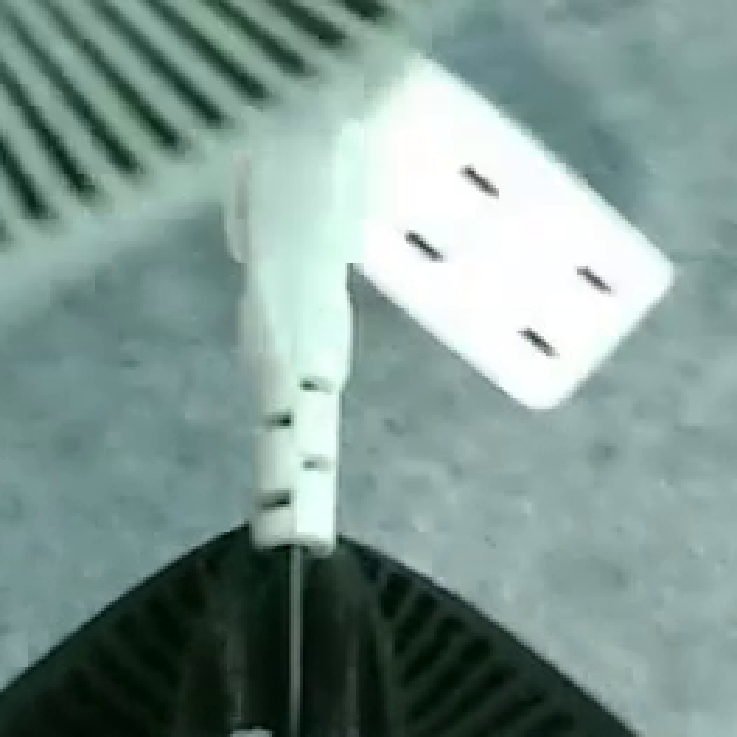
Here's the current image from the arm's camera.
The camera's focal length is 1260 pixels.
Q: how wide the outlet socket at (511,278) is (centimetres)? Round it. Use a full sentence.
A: The outlet socket at (511,278) has a width of 3 centimetres.
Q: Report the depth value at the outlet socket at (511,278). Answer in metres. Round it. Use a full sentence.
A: The distance from the camera to the outlet socket at (511,278) is 0.17 metres.
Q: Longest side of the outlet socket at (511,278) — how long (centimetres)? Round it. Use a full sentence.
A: The object referred to as the outlet socket at (511,278) is roughly 4 centimetres long.
